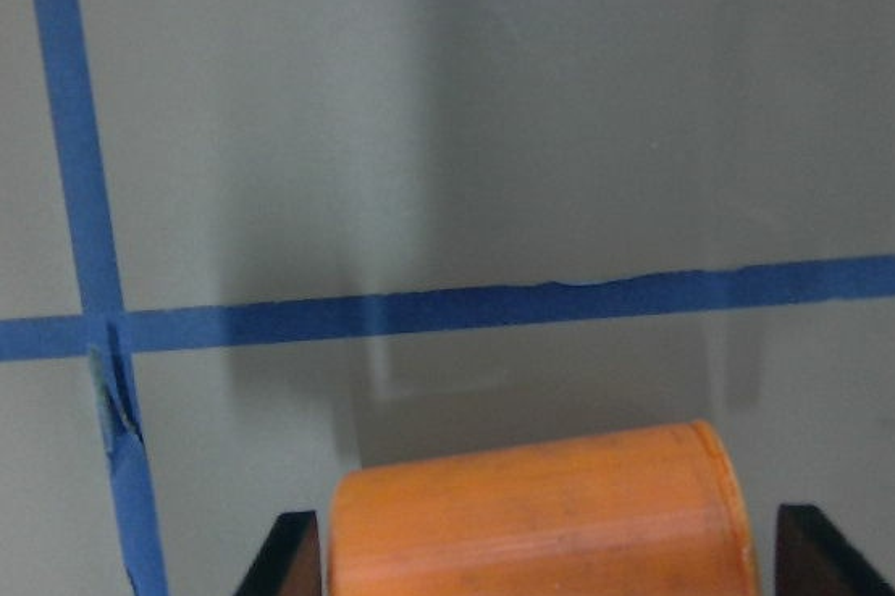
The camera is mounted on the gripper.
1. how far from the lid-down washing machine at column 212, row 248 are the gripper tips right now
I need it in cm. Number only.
Not in the image.
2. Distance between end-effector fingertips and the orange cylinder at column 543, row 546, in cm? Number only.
1.6
